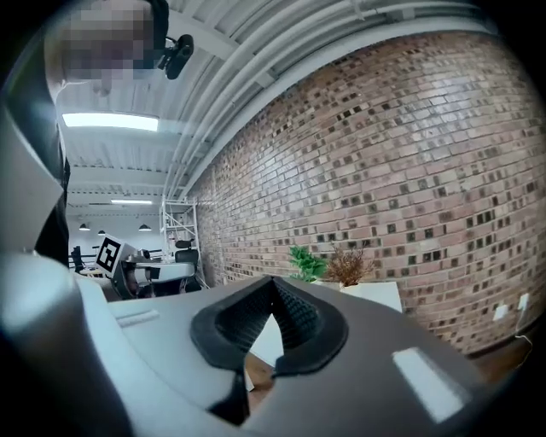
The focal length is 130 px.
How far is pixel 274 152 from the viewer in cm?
101.7

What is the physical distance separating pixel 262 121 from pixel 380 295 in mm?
1571

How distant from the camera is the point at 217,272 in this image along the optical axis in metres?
1.781

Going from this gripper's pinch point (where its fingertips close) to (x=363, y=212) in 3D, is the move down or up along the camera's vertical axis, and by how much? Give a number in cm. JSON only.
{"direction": "up", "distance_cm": 7.1}

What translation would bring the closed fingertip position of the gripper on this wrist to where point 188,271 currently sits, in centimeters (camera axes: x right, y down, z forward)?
(-13.6, 4.2, 7.8)

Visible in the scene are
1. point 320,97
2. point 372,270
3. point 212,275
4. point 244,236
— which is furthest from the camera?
point 212,275

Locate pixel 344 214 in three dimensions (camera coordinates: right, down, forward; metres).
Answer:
(0.403, -0.004, 0.685)

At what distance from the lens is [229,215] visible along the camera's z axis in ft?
4.806

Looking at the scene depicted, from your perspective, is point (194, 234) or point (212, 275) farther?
point (194, 234)

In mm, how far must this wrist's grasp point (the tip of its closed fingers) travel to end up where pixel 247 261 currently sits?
1260

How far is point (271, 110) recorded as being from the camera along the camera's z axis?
1030 millimetres

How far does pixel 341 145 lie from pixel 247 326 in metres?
0.887

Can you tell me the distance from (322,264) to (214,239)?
1600 millimetres

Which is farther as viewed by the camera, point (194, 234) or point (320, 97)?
point (194, 234)

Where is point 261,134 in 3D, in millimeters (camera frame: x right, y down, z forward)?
(-113, -769, 1115)

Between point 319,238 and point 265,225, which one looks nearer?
point 319,238

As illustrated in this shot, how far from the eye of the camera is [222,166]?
1.601 m

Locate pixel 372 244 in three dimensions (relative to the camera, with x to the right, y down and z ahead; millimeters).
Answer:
(525, 155, 583)

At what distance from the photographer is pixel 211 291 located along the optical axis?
7.7 centimetres

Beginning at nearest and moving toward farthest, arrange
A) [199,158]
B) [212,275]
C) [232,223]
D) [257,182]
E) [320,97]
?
[320,97], [257,182], [232,223], [212,275], [199,158]

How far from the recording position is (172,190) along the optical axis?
291.5cm

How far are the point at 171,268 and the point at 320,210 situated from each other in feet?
2.537

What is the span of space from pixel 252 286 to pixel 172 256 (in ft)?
8.065

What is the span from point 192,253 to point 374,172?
2152mm

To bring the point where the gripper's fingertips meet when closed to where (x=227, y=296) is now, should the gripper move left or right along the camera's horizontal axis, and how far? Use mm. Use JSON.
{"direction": "left", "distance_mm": 22}

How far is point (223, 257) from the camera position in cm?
160.5

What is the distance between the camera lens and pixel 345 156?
66.3cm
